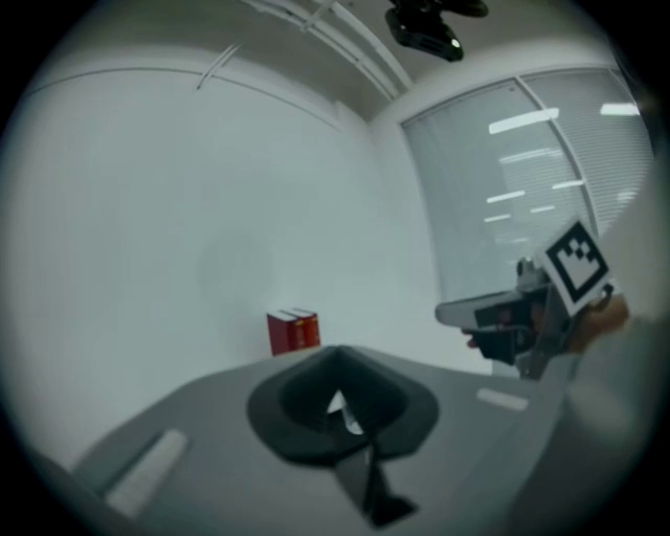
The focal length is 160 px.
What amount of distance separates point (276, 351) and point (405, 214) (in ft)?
3.723

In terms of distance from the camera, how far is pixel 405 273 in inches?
42.34

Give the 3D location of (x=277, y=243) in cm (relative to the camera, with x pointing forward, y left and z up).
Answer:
(55.6, 21.4, 9.0)

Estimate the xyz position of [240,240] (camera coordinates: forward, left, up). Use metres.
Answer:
(0.468, 0.314, 0.091)

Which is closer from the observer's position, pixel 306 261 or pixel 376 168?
pixel 306 261

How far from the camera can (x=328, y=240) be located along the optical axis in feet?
2.357

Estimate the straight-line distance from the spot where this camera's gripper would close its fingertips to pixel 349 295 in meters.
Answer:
0.671

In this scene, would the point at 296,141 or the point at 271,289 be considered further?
the point at 296,141

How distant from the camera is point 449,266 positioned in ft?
2.857

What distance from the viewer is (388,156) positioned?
3.687 feet

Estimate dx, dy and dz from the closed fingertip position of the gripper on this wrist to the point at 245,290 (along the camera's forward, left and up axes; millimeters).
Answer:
(354, 299, -19)

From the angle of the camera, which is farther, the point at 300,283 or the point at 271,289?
the point at 300,283

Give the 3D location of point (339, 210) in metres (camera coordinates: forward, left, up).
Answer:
(0.792, -0.018, 0.297)

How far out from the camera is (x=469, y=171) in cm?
72.8

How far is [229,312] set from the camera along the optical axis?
0.423m

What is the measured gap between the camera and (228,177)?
445 mm

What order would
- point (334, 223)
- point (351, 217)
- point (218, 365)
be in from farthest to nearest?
point (351, 217) → point (334, 223) → point (218, 365)

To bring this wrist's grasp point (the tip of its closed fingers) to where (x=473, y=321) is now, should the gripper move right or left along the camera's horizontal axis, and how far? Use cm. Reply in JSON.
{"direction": "right", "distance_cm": 13.4}

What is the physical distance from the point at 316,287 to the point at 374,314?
17.18 inches

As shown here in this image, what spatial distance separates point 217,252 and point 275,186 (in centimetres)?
33.9

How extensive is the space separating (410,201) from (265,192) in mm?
964

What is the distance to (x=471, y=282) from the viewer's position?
0.775 m

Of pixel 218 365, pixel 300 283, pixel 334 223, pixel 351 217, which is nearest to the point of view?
pixel 218 365

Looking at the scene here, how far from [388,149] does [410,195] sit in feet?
1.626

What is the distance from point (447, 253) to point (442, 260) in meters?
0.052

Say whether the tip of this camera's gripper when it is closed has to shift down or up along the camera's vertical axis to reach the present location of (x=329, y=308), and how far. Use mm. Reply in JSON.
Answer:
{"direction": "down", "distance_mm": 125}

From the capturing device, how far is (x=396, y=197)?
1.107 metres
